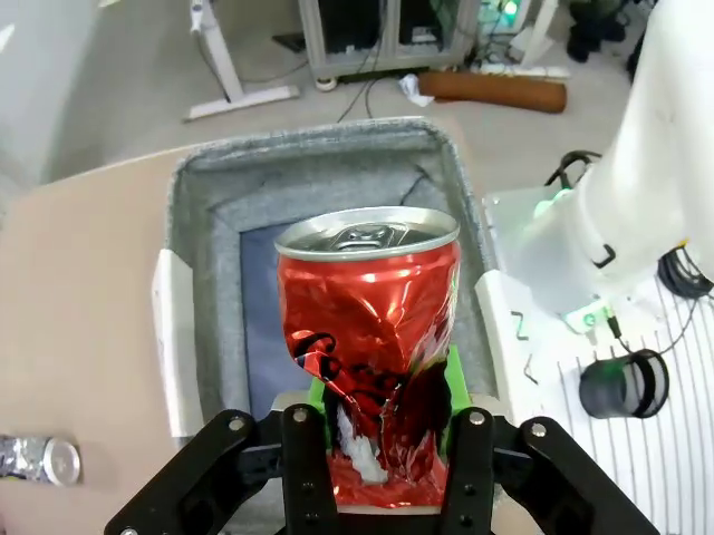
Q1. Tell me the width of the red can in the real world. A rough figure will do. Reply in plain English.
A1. It measures about 2in.

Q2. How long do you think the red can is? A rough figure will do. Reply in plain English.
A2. It's 3in long.

